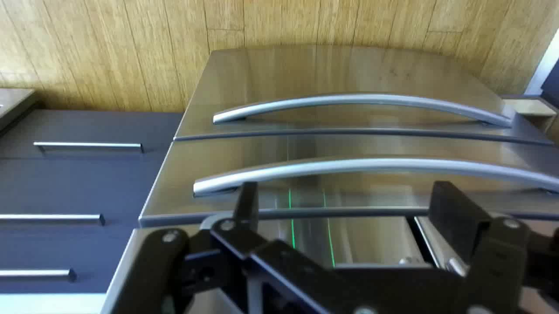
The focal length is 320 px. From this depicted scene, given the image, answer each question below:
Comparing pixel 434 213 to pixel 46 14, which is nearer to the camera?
pixel 434 213

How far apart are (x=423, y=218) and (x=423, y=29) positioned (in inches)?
37.76

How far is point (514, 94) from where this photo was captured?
1.353 metres

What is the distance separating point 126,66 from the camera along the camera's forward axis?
1222mm

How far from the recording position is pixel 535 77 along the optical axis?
1.302m

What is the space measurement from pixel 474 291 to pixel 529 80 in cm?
162.3

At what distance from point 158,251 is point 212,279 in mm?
25

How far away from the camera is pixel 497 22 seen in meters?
1.180

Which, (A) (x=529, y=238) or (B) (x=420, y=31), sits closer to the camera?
(A) (x=529, y=238)

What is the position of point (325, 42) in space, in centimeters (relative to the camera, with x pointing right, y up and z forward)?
(16.2, 43.5, 120.2)

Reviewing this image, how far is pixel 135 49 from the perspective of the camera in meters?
1.185

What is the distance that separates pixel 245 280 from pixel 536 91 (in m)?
1.674

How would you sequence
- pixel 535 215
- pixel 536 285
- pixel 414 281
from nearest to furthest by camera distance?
pixel 414 281 → pixel 536 285 → pixel 535 215

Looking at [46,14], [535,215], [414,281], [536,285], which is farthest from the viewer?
[46,14]

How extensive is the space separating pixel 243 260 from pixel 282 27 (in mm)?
1178

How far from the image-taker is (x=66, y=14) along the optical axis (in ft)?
3.630

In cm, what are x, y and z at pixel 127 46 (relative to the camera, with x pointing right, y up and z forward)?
(-56.5, 41.3, 117.5)

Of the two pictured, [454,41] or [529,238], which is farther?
[454,41]

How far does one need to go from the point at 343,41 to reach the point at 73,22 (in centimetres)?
96.7

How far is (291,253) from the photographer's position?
0.094 metres

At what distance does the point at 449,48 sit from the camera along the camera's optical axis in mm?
1234

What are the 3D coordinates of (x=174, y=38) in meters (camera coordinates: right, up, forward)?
(-0.388, 0.438, 1.163)

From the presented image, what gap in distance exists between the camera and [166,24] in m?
1.136
